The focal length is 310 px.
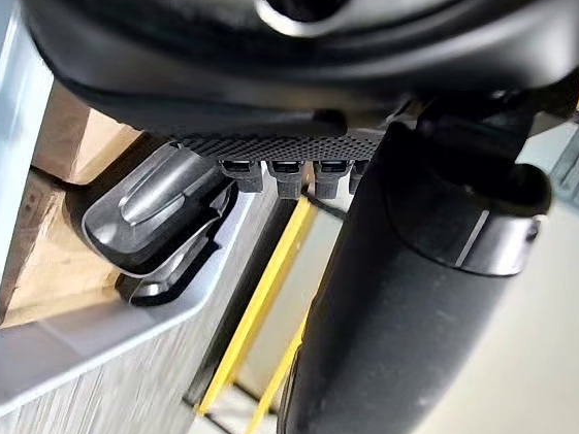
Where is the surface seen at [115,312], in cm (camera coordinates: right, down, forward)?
(-25.4, 14.1, 48.5)

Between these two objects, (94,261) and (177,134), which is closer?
(177,134)

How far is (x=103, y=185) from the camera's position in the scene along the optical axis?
372mm

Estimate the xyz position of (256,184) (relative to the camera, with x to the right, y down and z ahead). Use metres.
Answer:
(-0.015, -0.015, 0.145)

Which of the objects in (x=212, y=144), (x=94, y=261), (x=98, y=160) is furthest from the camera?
(x=94, y=261)

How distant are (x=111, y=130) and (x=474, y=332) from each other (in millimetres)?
397

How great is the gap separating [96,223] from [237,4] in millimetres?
395

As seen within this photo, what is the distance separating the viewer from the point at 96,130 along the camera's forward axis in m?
0.358

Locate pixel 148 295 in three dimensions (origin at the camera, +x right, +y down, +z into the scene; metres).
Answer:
(-0.233, 0.131, 0.544)

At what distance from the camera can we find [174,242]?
0.463 m

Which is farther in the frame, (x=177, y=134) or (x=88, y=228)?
(x=88, y=228)

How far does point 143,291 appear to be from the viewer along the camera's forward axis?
54.0cm

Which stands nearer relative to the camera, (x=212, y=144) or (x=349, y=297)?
(x=349, y=297)

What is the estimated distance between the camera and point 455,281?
5.8 centimetres

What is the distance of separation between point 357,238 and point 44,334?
47.1 centimetres

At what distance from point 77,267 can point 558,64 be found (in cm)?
50.2

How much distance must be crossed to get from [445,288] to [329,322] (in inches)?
1.08

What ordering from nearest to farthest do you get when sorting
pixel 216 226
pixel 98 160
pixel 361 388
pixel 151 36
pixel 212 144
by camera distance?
pixel 151 36 → pixel 361 388 → pixel 212 144 → pixel 98 160 → pixel 216 226

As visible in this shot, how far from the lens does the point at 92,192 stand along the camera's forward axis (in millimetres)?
371

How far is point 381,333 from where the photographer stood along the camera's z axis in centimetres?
6.5

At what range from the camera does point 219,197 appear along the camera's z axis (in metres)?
0.552

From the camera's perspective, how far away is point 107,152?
368 mm

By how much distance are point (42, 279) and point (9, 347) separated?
0.076 m
